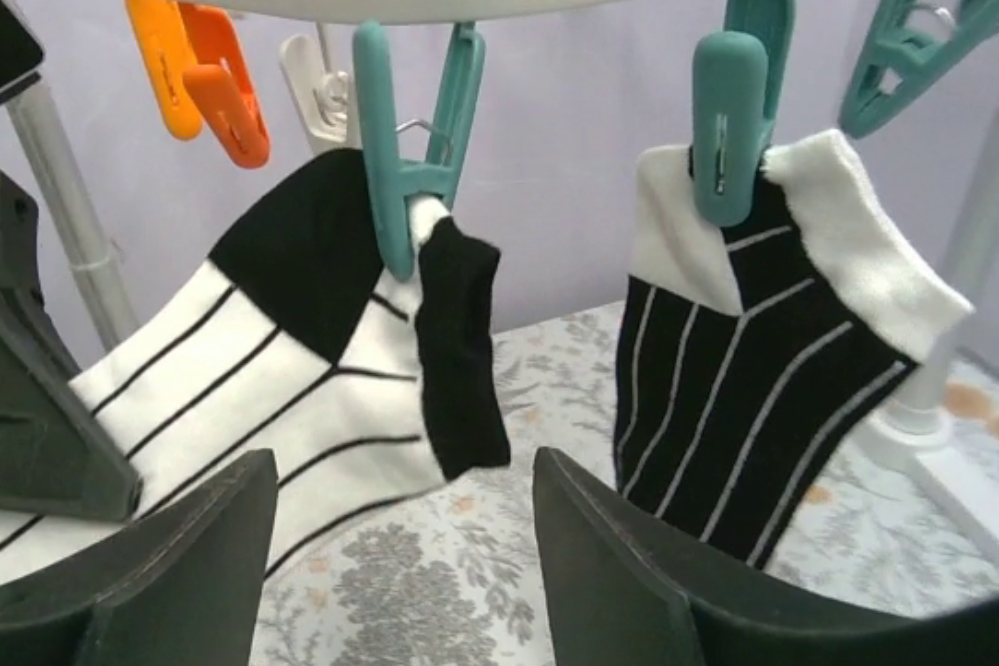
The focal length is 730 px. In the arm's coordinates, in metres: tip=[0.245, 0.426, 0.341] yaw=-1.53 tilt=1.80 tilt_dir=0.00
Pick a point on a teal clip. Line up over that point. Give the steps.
Teal clip: pixel (399, 179)
Where the gripper would land: below the picture
Gap right in the picture ≈ 0.006 m
Gap up in the picture ≈ 0.044 m
Picture right, in the arm's axes = (cos(yaw), sin(yaw)) = (cos(-1.53), sin(-1.53)) = (0.041, -0.999)
Picture up, in the arm's axes = (-sin(yaw), cos(yaw)) = (0.999, 0.041)
Move = gap right * picture right + gap up * picture up = 0.006 * (0.041, -0.999) + 0.044 * (0.999, 0.041) = (0.044, -0.004) m
New position = tip + move = (0.245, 0.426) + (0.044, -0.004) = (0.289, 0.422) m
Length of the move = sqrt(0.044^2 + (-0.004)^2) = 0.044 m
Lined up before moving (within 0.02 m)? 0.044 >= 0.02, so no
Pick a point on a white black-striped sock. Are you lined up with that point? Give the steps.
White black-striped sock: pixel (292, 347)
Where the gripper would land: below the picture
Gap right in the picture ≈ -0.027 m
Gap up in the picture ≈ 0.040 m
Picture right, in the arm's axes = (cos(yaw), sin(yaw)) = (cos(-1.53), sin(-1.53)) = (0.041, -0.999)
Picture up, in the arm's axes = (-sin(yaw), cos(yaw)) = (0.999, 0.041)
Move = gap right * picture right + gap up * picture up = -0.027 * (0.041, -0.999) + 0.040 * (0.999, 0.041) = (0.039, 0.029) m
New position = tip + move = (0.245, 0.426) + (0.039, 0.029) = (0.284, 0.455) m
Length of the move = sqrt(0.039^2 + 0.029^2) = 0.049 m
Lined up (within 0.02 m)? 0.049 >= 0.02, so no
